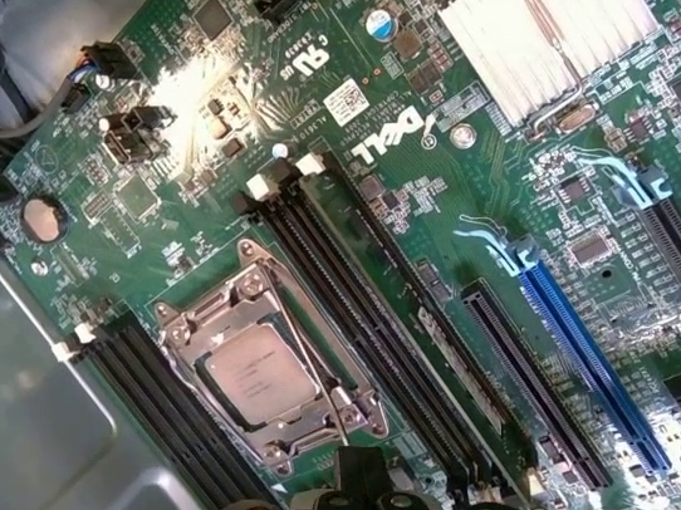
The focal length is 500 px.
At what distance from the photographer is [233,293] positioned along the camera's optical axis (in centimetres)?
20.9

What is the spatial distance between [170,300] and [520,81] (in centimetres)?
16.8

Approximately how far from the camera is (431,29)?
0.16 metres

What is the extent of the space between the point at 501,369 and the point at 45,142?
0.714 ft

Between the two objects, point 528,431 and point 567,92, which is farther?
point 528,431

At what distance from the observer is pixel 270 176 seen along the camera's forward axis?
179 millimetres

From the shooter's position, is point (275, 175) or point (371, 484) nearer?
point (371, 484)

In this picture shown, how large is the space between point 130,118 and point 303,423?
0.15 meters

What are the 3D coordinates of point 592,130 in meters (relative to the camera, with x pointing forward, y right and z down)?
(0.160, 0.079, -0.039)

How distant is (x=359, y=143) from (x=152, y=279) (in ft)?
0.38

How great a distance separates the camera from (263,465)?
238 mm

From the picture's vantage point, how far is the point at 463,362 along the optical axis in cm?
18.6

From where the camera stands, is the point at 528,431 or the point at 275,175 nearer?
the point at 275,175

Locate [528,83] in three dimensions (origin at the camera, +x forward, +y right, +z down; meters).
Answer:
(0.151, 0.056, -0.051)

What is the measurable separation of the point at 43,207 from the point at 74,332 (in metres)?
0.06

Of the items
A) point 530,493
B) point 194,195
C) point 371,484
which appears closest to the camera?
point 371,484

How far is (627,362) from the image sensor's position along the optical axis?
0.18 metres

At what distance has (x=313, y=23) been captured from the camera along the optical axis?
0.17m

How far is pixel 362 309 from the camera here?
19.3 cm

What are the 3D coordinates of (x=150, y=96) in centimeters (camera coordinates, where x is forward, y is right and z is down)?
(19.6, -7.6, -6.4)

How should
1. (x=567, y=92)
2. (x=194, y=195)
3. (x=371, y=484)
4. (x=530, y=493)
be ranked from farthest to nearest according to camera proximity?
(x=194, y=195) > (x=530, y=493) > (x=567, y=92) > (x=371, y=484)

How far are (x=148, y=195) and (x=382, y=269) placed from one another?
0.11 m

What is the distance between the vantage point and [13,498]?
0.20 metres
